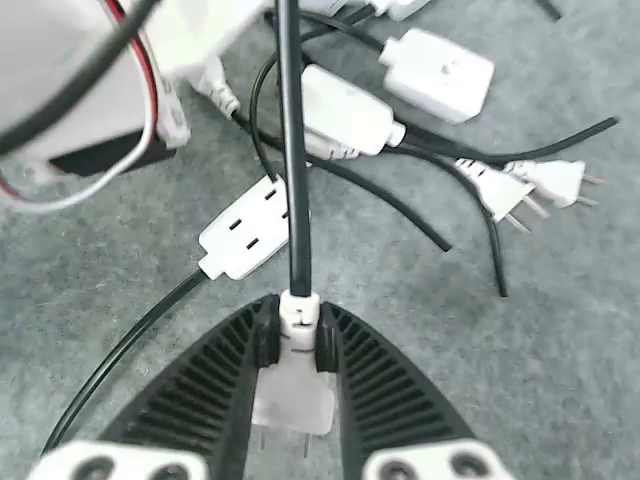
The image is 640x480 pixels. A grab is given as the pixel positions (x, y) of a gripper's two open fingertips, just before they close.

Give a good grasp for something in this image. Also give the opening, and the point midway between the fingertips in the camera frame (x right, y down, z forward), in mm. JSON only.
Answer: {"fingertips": [[367, 50], [493, 84]], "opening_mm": 71, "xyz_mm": [54, -93, 244]}

